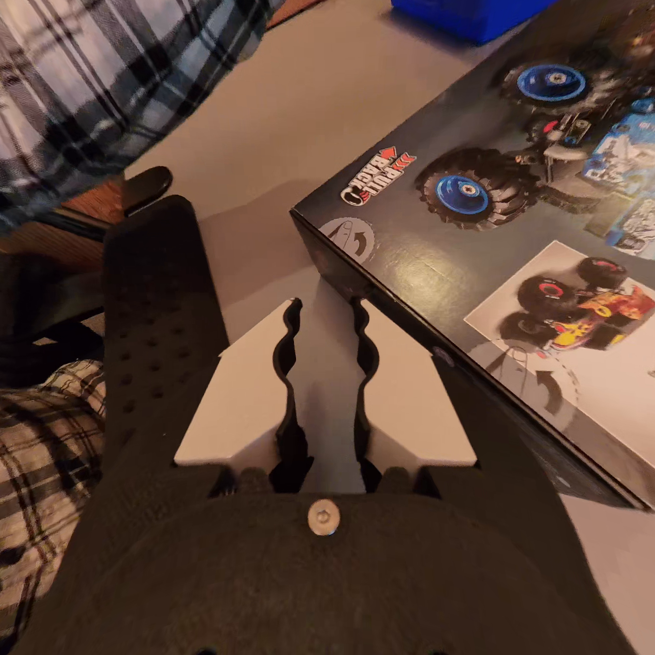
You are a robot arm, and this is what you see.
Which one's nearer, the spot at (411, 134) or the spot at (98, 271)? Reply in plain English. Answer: The spot at (411, 134), by the look of it.
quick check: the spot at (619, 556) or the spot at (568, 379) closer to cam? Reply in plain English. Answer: The spot at (568, 379) is closer.
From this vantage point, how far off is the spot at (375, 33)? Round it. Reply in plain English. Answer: Around 37 centimetres.
